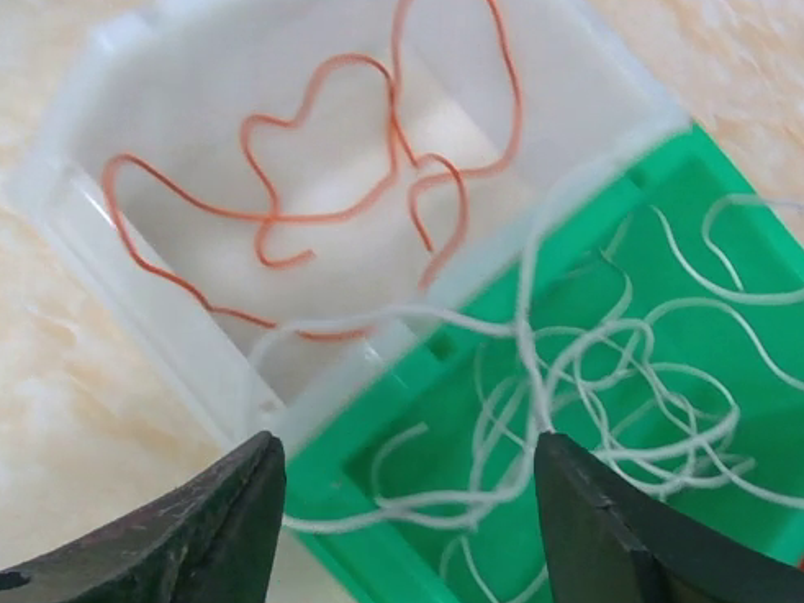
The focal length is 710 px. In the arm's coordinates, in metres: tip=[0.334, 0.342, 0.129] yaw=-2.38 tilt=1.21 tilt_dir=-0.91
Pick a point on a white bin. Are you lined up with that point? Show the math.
White bin: pixel (202, 59)
Spot straight below the gripper: (355, 483)
Error right in the image ≈ -0.056 m
Error up in the image ≈ 0.122 m
Image right, in the arm's axes = (cos(yaw), sin(yaw)) = (cos(-2.38), sin(-2.38)) = (-0.724, -0.690)
Image up, in the arm's axes = (-sin(yaw), cos(yaw)) = (0.690, -0.724)
Move = error right * image right + error up * image up = -0.056 * (-0.724, -0.690) + 0.122 * (0.690, -0.724) = (0.125, -0.050) m
Goal = tip + move = (0.334, 0.342) + (0.125, -0.050) = (0.459, 0.292) m
Length of the move = sqrt(0.125^2 + (-0.050)^2) = 0.135 m
Lined up (within 0.02 m)? 0.135 >= 0.02, so no
